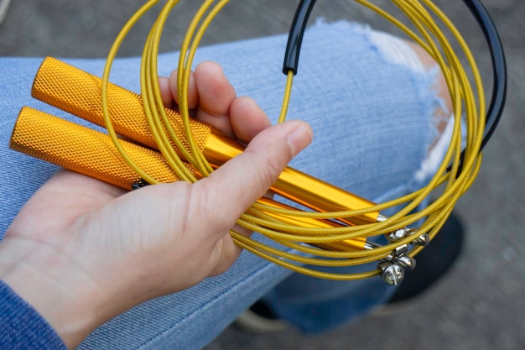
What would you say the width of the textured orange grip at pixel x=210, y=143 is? The textured orange grip at pixel x=210, y=143: about 19 millimeters.
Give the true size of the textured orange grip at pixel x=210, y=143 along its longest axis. Roughly 160 millimeters.
